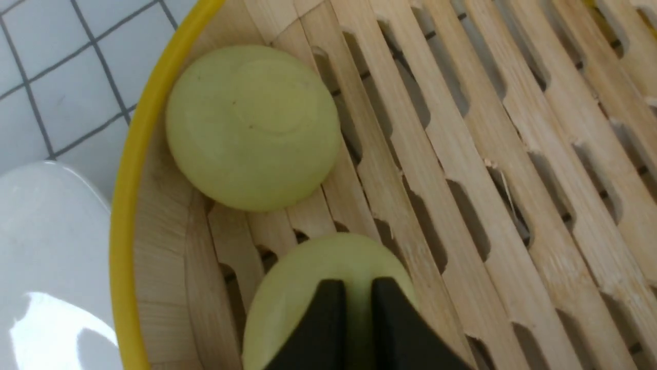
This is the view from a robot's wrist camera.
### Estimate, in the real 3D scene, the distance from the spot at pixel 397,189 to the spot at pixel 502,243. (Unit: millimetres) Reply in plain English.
Taking depth into account, the spot at pixel 397,189 and the spot at pixel 502,243 are 40 mm apart.

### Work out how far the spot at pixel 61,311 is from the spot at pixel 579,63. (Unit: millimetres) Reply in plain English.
The straight-line distance between the spot at pixel 61,311 and the spot at pixel 579,63 is 231 mm.

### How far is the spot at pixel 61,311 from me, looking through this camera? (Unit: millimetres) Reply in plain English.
The camera sees the spot at pixel 61,311 at a depth of 197 mm.

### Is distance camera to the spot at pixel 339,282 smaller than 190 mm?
yep

